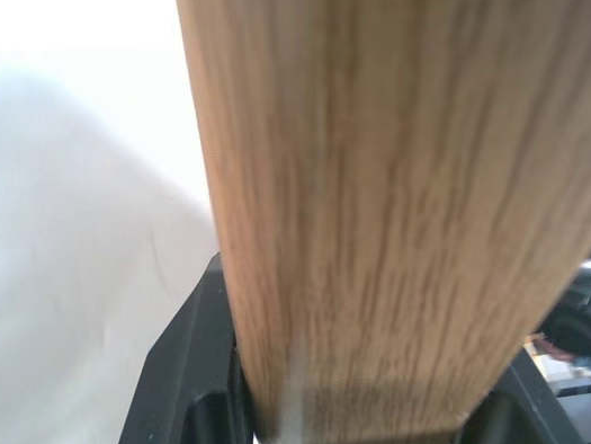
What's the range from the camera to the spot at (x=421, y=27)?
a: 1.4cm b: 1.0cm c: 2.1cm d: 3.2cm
d
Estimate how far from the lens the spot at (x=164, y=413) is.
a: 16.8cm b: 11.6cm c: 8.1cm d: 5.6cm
d
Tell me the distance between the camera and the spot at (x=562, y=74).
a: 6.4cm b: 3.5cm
b
